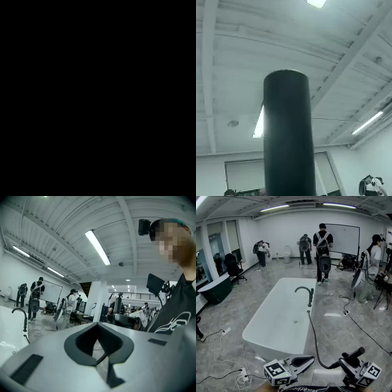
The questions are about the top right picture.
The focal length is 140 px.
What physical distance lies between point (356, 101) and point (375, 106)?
0.509 m

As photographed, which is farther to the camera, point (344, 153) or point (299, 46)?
point (344, 153)

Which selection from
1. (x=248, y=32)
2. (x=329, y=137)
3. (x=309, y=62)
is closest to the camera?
(x=248, y=32)

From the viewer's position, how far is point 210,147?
8.607 ft

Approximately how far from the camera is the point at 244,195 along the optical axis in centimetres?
260.4

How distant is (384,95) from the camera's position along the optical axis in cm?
301.0

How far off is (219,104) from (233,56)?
2.752 ft

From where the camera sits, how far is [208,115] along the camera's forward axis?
6.475ft

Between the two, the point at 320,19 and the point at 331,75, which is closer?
the point at 320,19

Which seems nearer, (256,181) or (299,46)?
(299,46)

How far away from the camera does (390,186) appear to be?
3.407 m

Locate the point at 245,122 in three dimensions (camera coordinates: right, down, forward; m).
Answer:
(-0.911, 0.433, 2.621)

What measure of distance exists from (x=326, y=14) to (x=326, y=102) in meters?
1.691

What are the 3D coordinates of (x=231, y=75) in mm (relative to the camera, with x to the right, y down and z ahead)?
(-810, -316, 1858)

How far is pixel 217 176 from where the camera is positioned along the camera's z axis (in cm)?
263.9

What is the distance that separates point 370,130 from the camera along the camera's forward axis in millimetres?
4359

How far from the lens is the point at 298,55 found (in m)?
1.962

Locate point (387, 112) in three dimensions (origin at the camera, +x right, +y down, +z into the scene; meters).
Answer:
(2.655, 0.301, 3.652)

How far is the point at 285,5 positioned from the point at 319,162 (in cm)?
406.2

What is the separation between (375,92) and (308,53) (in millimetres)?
2093

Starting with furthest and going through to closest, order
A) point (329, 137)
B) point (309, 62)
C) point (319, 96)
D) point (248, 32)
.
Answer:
1. point (329, 137)
2. point (319, 96)
3. point (309, 62)
4. point (248, 32)

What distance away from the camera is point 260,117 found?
218.2 centimetres

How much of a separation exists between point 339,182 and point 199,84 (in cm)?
435.4
